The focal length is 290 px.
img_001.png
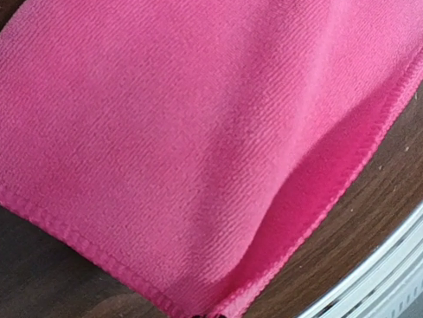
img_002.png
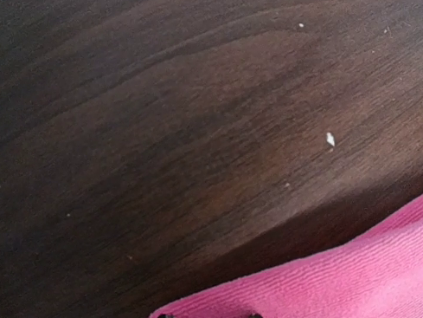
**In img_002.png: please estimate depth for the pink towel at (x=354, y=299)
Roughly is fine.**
9cm from the camera.

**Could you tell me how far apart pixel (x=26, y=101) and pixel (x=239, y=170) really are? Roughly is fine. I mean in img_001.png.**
They're about 8cm apart.

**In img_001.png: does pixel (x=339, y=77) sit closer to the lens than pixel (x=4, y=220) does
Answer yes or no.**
no

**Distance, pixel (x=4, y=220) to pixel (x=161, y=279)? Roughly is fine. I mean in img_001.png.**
Straight line: 7cm.

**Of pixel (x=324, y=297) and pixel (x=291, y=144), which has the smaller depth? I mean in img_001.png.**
Pixel (x=291, y=144) sits closer.

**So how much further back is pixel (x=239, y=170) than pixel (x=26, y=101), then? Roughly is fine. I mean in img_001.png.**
by 2cm

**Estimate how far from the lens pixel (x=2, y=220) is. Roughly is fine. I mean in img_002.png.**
The camera is 10cm from pixel (x=2, y=220).

